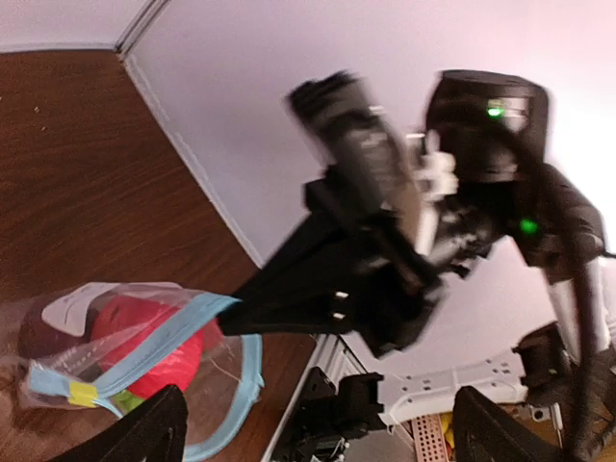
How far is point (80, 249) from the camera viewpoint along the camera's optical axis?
30.6 cm

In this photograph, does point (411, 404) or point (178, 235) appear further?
point (178, 235)

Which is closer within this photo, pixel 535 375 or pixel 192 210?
pixel 535 375

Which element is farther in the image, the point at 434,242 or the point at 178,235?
the point at 178,235

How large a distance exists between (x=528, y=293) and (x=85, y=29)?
94.0 cm

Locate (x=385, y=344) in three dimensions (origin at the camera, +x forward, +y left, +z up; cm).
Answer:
(16.5, -3.7, -5.5)

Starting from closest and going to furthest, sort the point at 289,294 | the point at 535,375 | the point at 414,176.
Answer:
1. the point at 414,176
2. the point at 289,294
3. the point at 535,375

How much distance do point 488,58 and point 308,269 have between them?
45.4 cm

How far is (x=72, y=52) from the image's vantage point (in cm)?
37.8

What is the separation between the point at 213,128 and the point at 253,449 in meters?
0.528

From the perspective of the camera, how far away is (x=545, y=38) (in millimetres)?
342

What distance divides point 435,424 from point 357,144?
0.828 m

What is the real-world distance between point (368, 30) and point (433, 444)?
0.896m

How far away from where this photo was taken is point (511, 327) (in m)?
0.549

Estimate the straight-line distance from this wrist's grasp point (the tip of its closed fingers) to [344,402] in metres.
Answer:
0.353

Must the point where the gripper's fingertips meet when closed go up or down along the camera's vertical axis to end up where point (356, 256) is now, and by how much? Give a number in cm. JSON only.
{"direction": "up", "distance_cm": 4.6}

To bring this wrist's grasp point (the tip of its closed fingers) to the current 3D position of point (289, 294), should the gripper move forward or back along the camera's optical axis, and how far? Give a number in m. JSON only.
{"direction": "forward", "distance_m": 0.057}

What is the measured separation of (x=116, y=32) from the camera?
0.455 metres

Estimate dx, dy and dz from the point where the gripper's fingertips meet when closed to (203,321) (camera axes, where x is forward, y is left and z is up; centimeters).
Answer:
(4.6, 5.3, 1.6)

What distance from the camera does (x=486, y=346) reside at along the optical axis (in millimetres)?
580

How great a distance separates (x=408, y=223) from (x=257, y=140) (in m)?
0.442

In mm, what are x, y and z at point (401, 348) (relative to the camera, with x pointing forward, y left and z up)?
(166, -47, -59)

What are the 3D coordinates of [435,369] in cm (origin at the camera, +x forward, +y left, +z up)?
(63.6, -26.0, -28.0)

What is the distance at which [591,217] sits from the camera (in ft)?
0.529

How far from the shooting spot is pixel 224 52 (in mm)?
485

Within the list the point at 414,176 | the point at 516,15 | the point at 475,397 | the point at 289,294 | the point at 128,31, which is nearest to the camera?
the point at 475,397

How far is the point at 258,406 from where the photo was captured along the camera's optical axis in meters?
0.417
